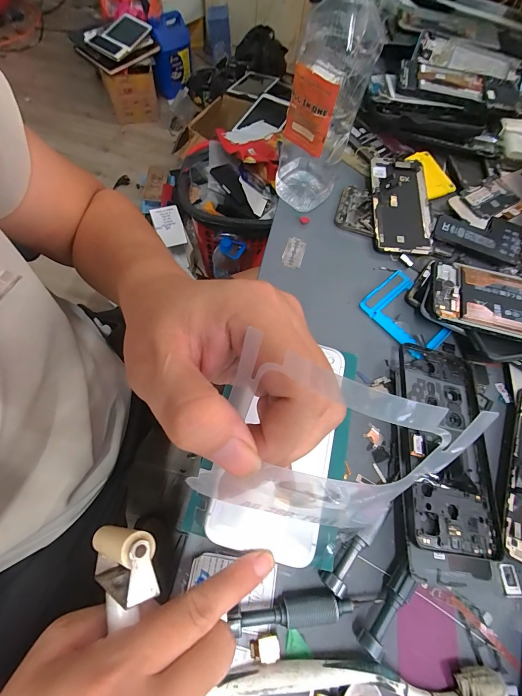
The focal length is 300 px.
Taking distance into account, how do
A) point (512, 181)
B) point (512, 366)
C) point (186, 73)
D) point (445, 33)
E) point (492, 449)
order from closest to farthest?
point (492, 449)
point (512, 366)
point (512, 181)
point (445, 33)
point (186, 73)

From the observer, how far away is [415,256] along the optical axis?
338 mm

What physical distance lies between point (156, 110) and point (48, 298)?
5.595 ft

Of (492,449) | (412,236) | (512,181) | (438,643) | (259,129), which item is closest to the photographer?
(438,643)

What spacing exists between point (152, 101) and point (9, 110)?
1616mm

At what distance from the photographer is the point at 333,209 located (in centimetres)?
36.9

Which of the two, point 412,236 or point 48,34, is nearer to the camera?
point 412,236

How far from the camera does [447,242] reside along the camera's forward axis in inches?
13.52

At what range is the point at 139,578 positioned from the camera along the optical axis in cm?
13.7

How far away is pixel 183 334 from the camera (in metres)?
0.13

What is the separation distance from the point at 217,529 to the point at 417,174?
1.427ft

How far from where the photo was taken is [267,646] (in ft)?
0.64

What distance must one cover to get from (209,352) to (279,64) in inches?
81.22

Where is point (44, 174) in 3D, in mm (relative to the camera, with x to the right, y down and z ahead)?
(-189, -151, 264)

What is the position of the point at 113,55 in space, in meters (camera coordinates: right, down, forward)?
(-0.618, -1.223, 1.265)

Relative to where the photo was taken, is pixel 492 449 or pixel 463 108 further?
pixel 463 108

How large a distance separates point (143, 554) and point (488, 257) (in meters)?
0.41

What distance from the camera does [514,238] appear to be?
341 millimetres

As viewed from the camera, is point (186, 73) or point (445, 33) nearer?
point (445, 33)

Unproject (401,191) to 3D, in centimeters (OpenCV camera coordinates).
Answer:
(16.4, -18.3, 35.3)

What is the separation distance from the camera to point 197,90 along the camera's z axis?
1563mm

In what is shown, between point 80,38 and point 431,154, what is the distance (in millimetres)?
1676

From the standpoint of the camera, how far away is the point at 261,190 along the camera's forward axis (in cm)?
87.5
